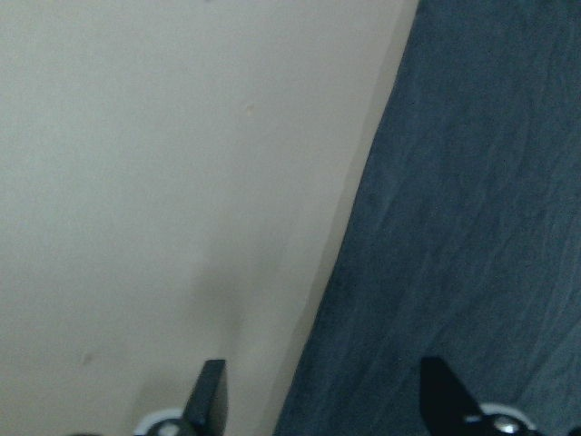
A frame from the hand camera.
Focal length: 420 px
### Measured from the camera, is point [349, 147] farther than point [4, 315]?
Yes.

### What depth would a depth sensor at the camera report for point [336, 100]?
Around 0.21m.

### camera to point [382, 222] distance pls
Around 0.20m.

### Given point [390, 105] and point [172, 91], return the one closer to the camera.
Point [172, 91].

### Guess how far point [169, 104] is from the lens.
Around 0.18m.

